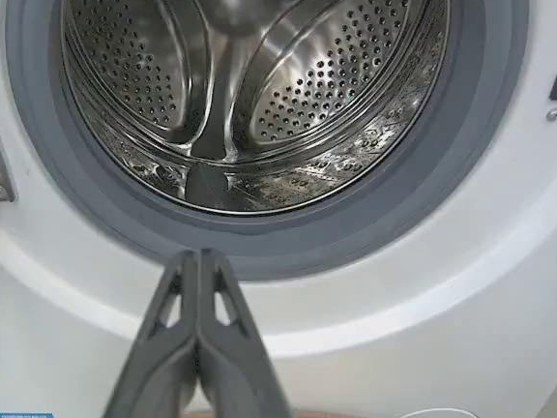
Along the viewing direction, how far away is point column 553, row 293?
0.43 meters
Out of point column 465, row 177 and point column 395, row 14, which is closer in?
point column 465, row 177
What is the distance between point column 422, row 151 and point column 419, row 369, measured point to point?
0.21 meters
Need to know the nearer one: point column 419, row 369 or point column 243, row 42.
point column 419, row 369
